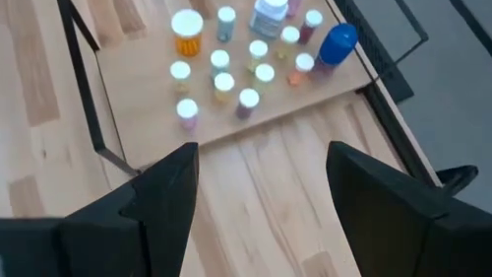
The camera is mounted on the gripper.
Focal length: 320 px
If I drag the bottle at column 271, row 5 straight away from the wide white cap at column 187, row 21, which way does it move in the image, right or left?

right

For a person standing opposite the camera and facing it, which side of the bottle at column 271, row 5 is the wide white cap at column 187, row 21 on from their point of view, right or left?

right

